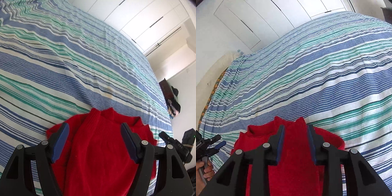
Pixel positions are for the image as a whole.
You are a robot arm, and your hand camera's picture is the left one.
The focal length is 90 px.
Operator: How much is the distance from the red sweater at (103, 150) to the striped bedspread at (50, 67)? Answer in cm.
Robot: 24
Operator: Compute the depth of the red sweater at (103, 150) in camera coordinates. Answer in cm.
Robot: 18
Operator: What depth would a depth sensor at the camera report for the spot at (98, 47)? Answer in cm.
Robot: 42
